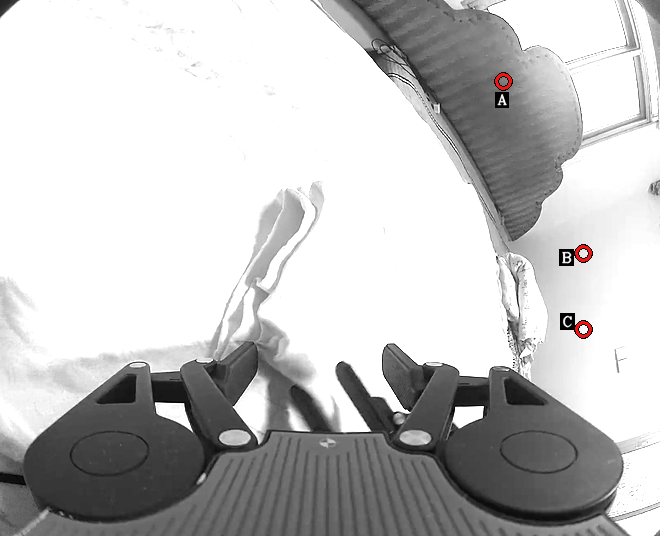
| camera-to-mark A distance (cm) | 111.5 |
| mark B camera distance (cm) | 174.4 |
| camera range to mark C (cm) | 160.4 |
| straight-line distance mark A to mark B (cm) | 147.3 |
